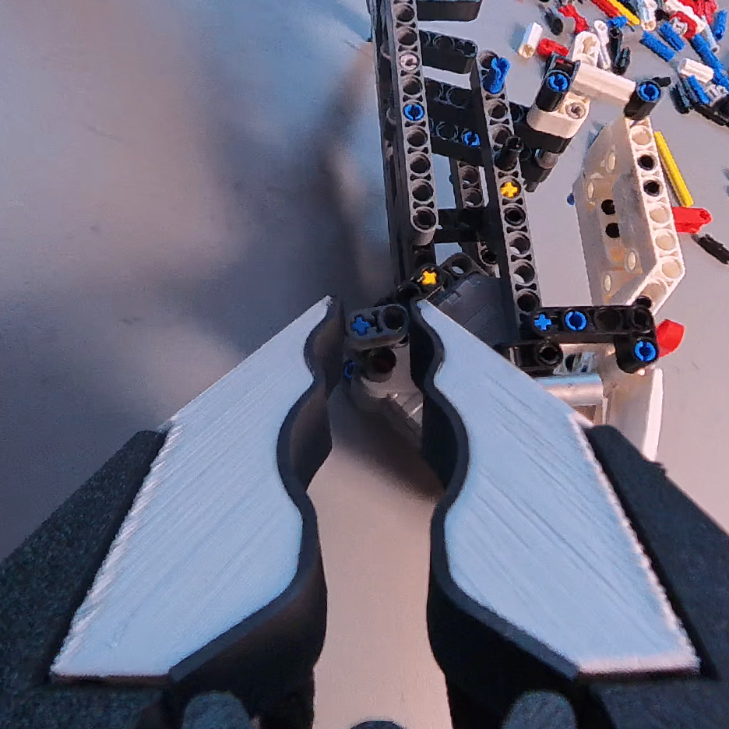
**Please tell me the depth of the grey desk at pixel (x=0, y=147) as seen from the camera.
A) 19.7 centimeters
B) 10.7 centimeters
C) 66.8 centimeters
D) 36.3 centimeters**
A)

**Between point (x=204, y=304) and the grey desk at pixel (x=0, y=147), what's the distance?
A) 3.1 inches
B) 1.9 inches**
A)

